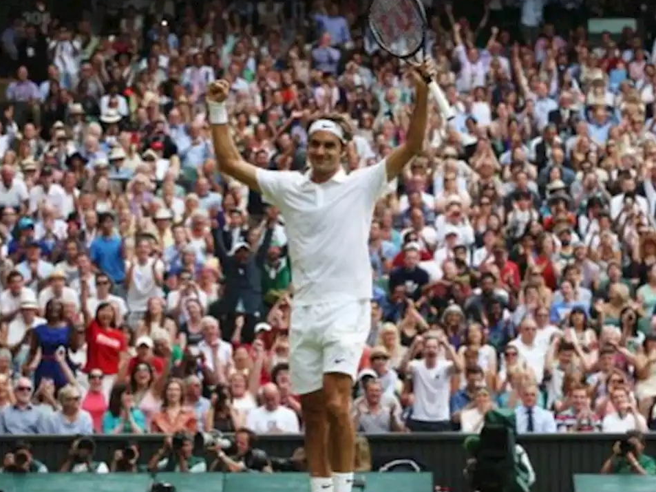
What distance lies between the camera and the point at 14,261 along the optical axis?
26.5 meters

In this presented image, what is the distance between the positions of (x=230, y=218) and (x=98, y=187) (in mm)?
1971

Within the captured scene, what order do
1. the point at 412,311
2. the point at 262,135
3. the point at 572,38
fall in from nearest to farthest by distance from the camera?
the point at 412,311 → the point at 262,135 → the point at 572,38

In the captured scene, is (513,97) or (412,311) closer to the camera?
(412,311)

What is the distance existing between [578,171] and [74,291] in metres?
6.64

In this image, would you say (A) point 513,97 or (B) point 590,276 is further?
(A) point 513,97

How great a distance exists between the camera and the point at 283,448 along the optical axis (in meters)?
21.6

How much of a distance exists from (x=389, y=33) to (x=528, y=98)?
17505mm

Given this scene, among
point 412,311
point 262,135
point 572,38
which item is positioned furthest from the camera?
point 572,38

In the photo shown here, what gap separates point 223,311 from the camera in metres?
25.5

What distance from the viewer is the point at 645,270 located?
25.9m

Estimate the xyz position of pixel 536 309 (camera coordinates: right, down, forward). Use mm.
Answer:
(2063, 633, 24226)

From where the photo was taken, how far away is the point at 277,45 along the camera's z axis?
33639 millimetres

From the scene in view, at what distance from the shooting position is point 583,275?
1018 inches

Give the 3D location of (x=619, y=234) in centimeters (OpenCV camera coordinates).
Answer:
(321, -13, 2698)

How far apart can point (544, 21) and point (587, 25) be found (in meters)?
0.71

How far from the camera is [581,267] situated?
25.6 meters

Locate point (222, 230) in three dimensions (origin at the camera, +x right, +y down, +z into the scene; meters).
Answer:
(-1.14, -0.17, 26.55)

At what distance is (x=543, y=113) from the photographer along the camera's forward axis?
3091 centimetres

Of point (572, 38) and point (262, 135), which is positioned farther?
point (572, 38)

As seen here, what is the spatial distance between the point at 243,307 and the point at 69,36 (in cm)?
984

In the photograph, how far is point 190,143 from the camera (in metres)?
29.9

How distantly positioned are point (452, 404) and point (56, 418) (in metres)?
3.72
